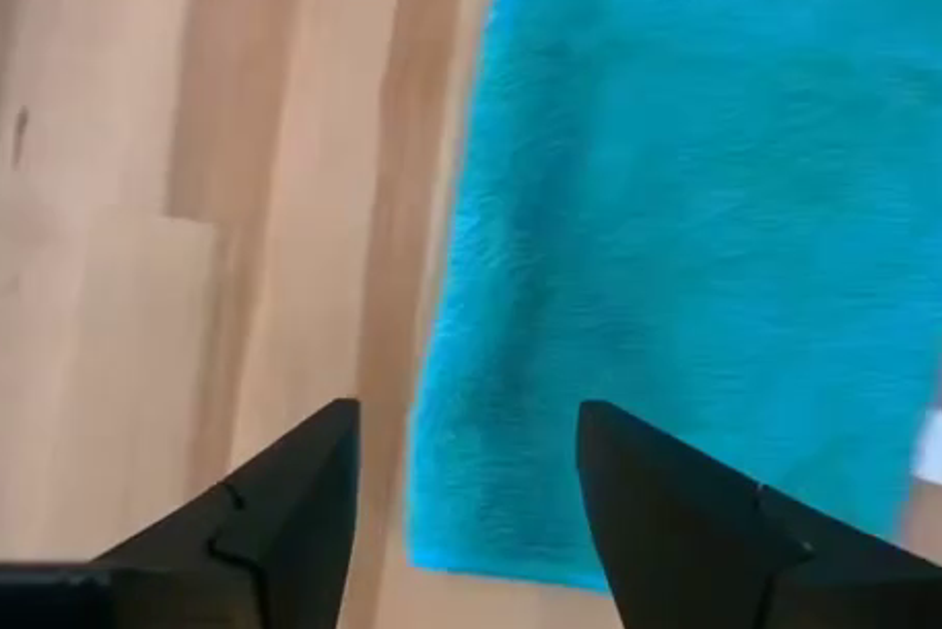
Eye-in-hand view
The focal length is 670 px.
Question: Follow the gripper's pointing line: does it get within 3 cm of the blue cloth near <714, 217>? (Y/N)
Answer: N.

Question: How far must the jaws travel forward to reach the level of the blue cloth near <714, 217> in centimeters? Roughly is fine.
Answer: 9 cm.

